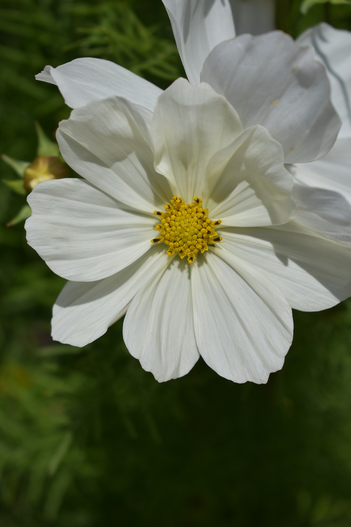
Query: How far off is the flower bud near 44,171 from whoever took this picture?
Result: The camera is 18.6 cm from the flower bud near 44,171.
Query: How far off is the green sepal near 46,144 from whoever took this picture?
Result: The camera is 19.0 cm from the green sepal near 46,144.
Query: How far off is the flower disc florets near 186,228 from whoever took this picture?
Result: The camera is 17.5 cm from the flower disc florets near 186,228.
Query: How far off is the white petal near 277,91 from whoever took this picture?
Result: The camera is 14.9 cm from the white petal near 277,91.
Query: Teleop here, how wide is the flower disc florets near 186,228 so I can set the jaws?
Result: Maybe 1.6 cm.
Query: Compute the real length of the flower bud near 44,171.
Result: About 1.1 cm.
